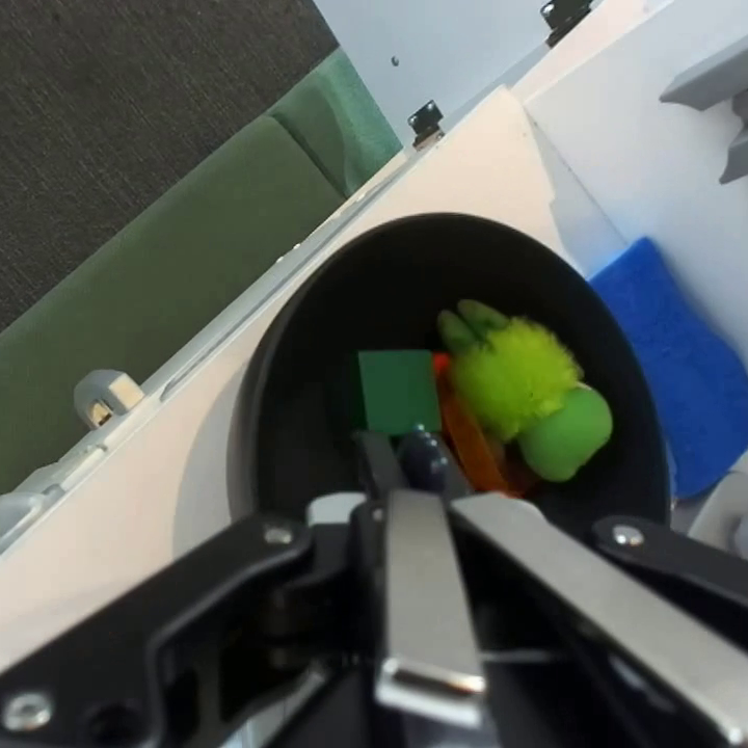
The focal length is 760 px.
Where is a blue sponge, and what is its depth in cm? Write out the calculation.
Location: (703, 396)
Edge pixels: (634, 243), (727, 471)
Size in the image = √((727 − 634)² + (471 − 243)²) = 246 px
Real size ≈ 11.4 cm
Depth = focal length × real size ÷ size in the image = 760 × 11.4 ÷ 246 = 35.2 cm
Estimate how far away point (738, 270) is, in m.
0.34
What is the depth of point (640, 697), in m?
0.08
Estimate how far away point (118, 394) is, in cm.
39.5
